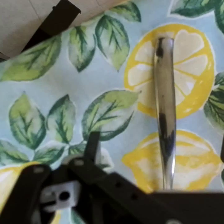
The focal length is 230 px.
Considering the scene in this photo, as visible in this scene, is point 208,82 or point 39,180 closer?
point 39,180

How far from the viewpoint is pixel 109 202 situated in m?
0.087

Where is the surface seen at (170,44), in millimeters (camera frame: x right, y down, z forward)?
(45, -52, 175)

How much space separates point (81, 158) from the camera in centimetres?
11.8

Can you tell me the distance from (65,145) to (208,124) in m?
0.119

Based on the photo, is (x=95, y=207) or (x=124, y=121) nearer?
(x=95, y=207)

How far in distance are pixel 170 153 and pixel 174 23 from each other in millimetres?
102

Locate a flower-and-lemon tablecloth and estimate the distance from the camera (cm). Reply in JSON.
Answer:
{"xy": [106, 78], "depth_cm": 17.7}

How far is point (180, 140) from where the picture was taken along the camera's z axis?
18.9 centimetres

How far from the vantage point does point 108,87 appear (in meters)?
0.178

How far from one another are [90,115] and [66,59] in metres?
0.046

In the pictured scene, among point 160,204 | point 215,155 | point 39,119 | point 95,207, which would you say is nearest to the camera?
point 160,204

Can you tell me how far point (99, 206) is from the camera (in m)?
0.096

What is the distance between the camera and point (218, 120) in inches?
7.54

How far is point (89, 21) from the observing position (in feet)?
0.572

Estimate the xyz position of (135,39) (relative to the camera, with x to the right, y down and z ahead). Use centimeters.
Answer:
(1.8, -5.6, 17.6)

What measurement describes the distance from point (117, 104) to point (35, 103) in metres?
0.061

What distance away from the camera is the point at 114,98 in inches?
7.05
